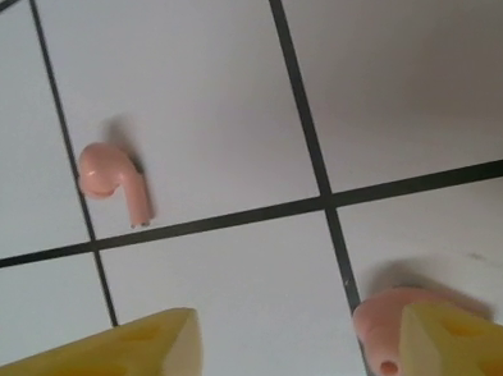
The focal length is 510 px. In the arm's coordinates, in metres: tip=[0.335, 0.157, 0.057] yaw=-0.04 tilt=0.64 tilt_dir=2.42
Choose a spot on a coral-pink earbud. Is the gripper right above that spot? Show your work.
Coral-pink earbud: at (380, 317)
Spot straight below the gripper: (386, 263)
Offset right in the image ≈ 0.001 m
Offset up in the image ≈ -0.012 m
Image right, in the arm's axes = (cos(yaw), sin(yaw)) = (cos(-0.04), sin(-0.04)) = (0.999, -0.040)
Image up, in the arm's axes = (-sin(yaw), cos(yaw)) = (0.040, 0.999)
Move = offset right × image right + offset up × image up = 0.001 × (0.999, -0.040) + (-0.012) × (0.040, 0.999) = (0.001, -0.012) m
Goal = tip + move = (0.335, 0.157) + (0.001, -0.012) = (0.336, 0.145) m
Length of the move = √(0.001² + (-0.012)²) = 0.012 m
Lined up (within 0.02 m)? 0.012 < 0.02, so yes
